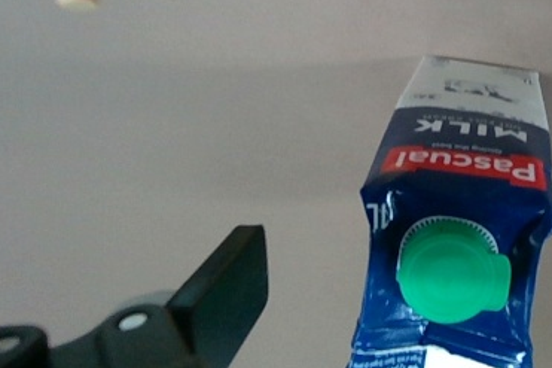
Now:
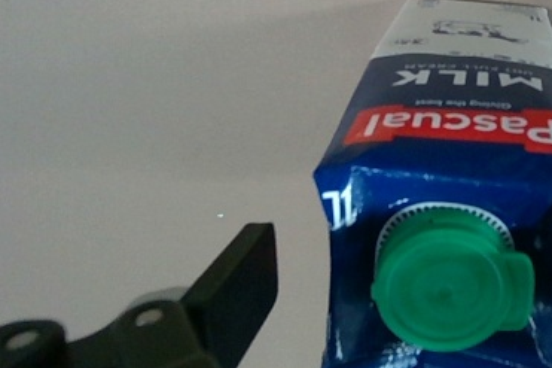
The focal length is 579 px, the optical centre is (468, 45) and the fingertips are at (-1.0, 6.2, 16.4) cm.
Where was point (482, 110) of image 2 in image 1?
[481, 153]
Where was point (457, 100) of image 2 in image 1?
[462, 145]
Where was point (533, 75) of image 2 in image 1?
[520, 129]
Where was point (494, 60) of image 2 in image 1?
[492, 115]
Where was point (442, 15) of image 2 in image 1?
[452, 75]
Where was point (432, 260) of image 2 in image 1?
[440, 256]
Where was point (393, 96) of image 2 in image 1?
[415, 138]
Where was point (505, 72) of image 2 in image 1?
[499, 125]
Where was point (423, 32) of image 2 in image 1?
[436, 88]
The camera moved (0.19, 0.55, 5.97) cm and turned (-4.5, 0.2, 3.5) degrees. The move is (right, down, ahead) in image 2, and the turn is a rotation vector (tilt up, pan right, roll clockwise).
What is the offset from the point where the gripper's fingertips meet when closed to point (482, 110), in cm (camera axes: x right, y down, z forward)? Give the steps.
In image 1: (481, 153)
Lens distortion: small
With the camera's turn undone = (481, 153) rotated by (4.5, -0.2, -3.5) degrees = (484, 106)
Parallax in y = 106 - 110 = -4 px, too small to triangulate
Depth ≈ 15.9 cm
Right of the camera = (x - centre x) * depth / focal length = (482 - 468) * 15.9 / 579 = 0.4 cm
Down from the camera = (y - centre y) * depth / focal length = (110 - 45) * 15.9 / 579 = 1.8 cm
Offset = (right, down, depth) - fingertips = (0.4, 1.8, 15.9) - (-1.0, 6.2, 16.4) = (1.4, -4.4, -0.5) cm
Between the fingers? no
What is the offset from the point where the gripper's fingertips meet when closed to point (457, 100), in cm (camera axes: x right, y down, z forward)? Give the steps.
In image 1: (462, 145)
Lens distortion: small
With the camera's turn undone = (462, 145) rotated by (4.5, -0.2, -3.5) degrees = (465, 99)
Parallax in x = 465 - 457 = 8 px, too small to triangulate
Depth ≈ 16.5 cm
Right of the camera = (x - centre x) * depth / focal length = (457 - 468) * 16.5 / 579 = -0.3 cm
Down from the camera = (y - centre y) * depth / focal length = (100 - 45) * 16.5 / 579 = 1.6 cm
Offset = (right, down, depth) - fingertips = (-0.3, 1.6, 16.5) - (-1.0, 6.2, 16.4) = (0.7, -4.6, 0.1) cm
Between the fingers? no
